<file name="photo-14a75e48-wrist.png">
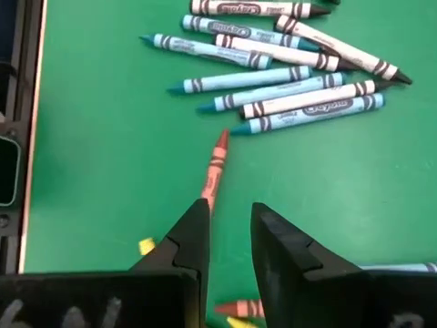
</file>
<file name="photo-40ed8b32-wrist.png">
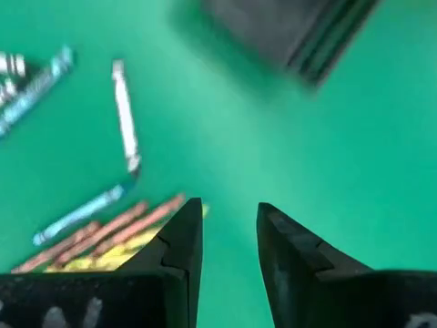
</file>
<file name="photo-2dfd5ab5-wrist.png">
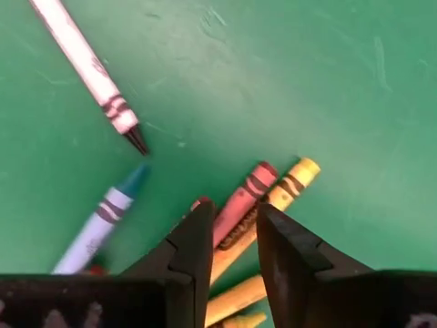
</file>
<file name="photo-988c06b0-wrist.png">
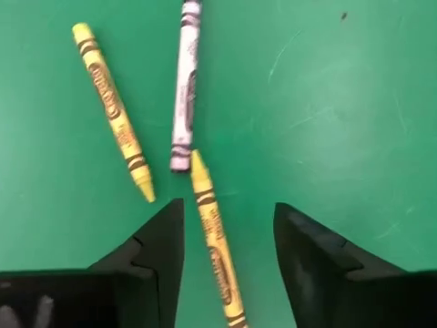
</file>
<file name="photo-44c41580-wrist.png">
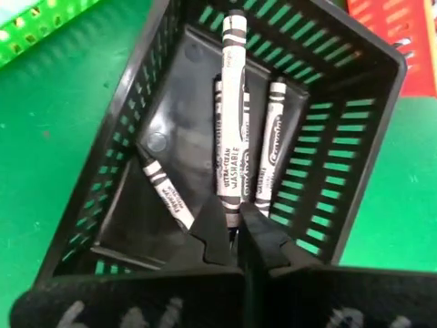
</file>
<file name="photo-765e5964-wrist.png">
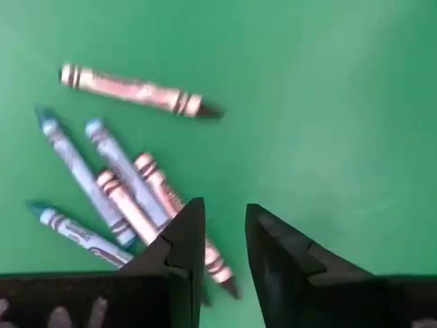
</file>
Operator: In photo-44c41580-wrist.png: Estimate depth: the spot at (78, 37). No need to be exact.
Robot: 14 centimetres
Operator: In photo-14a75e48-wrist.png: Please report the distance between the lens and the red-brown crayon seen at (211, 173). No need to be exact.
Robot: 18 centimetres
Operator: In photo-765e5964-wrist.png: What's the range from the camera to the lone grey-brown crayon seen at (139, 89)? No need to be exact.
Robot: 16 centimetres
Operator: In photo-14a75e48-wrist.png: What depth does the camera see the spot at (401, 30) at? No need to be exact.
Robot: 20 centimetres
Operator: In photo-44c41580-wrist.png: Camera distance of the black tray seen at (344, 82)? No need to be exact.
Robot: 16 centimetres
